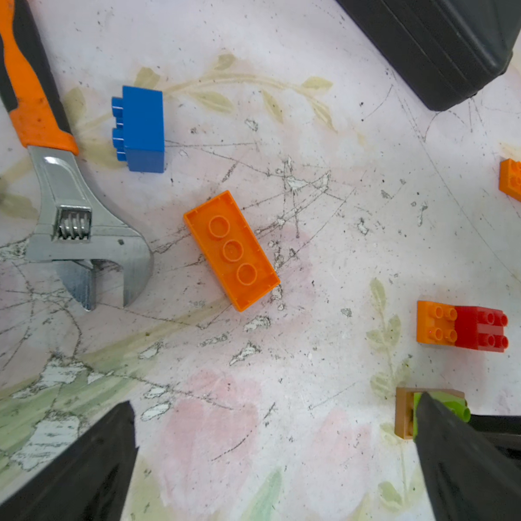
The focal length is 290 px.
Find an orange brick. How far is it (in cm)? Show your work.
Pixel: (215, 221)
Endpoints: (205, 203), (260, 298)
Span in the image = sqrt((260 - 205)^2 + (298 - 203)^2) = 110 px
True span ≈ 6.3 cm
Distance from the camera = focal length * true span / span in the image = 290 * 6.3 / 110 = 16.6 cm
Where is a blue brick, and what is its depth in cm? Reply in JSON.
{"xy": [137, 109], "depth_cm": 14.9}
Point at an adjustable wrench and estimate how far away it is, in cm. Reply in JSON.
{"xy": [79, 234], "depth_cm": 15.0}
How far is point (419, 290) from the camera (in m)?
0.247
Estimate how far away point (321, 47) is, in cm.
24.0
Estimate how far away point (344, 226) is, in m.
0.226
